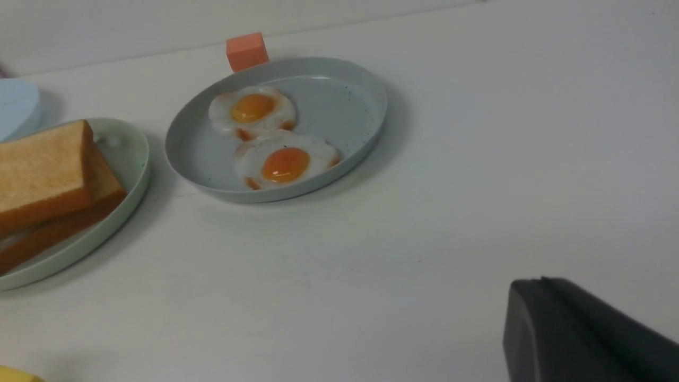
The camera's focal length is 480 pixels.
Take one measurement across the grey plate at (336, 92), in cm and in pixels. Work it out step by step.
Real span ≈ 18.0 cm
Edge pixels: (167, 158), (386, 103)
Span in pixels = √((386 - 167)² + (158 - 103)²) = 226 px
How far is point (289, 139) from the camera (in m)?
0.388
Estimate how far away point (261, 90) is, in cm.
44.6
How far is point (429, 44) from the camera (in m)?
0.479
